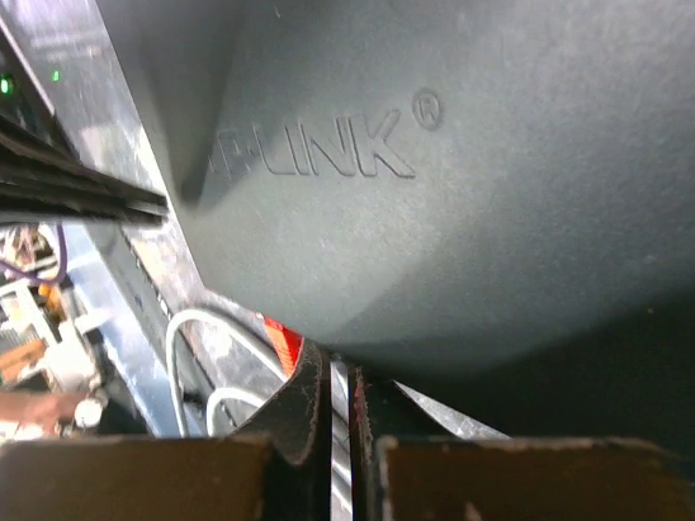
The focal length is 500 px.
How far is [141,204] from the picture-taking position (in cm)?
15.2

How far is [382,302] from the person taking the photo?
96 mm

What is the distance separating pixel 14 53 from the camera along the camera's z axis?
1.352 feet

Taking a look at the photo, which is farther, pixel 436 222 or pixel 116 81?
pixel 116 81

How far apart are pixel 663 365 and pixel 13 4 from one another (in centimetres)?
44.3

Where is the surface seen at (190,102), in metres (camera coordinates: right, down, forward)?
(-0.041, -0.041, 0.130)

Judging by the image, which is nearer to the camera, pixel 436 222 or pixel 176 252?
pixel 436 222

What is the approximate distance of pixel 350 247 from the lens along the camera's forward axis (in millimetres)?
97

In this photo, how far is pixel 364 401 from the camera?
0.305 ft

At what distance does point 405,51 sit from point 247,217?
70 millimetres

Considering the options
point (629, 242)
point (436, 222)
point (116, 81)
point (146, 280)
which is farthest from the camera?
point (146, 280)

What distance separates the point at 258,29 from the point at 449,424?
0.356 ft

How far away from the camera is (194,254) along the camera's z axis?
175 mm

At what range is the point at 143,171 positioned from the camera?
0.891ft

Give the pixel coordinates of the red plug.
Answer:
(282, 340)

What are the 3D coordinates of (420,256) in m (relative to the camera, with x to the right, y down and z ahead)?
(0.012, -0.001, 0.083)

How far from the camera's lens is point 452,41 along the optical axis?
6.4 cm
